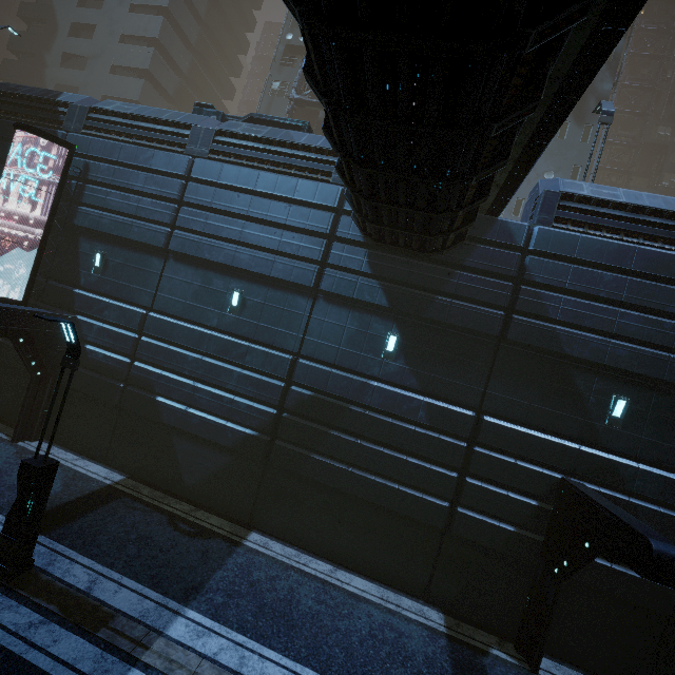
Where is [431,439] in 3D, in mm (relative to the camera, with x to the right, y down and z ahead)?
(2882, 3108, 10305)

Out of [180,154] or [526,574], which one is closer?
[526,574]

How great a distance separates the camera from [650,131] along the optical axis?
43844 mm

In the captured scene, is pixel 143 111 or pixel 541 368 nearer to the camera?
pixel 541 368

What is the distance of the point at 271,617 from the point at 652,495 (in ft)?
34.4

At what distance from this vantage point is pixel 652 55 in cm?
4472

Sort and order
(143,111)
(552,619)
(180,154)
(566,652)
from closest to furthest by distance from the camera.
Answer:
(552,619), (566,652), (180,154), (143,111)

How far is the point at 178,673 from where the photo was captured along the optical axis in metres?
6.31

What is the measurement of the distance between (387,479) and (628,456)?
6.92 metres

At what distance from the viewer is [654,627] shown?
9.13 metres

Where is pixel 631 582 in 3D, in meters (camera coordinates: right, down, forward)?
(7.93, 6.62, 9.12)

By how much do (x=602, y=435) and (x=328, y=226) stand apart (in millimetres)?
10406

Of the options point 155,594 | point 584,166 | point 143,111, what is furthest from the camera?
point 584,166

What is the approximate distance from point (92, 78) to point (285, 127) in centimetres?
2959

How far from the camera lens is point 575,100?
600 cm

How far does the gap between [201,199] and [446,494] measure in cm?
1292

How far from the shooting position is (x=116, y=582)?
7.84 m

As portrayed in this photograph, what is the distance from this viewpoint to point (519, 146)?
746 centimetres

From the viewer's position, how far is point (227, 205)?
1212cm

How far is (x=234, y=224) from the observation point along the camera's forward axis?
1202 centimetres

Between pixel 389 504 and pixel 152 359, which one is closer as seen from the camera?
pixel 389 504

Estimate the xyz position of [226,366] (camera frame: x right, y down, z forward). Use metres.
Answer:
(-3.86, 1.01, 11.71)

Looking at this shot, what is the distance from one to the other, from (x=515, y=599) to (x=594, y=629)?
209cm
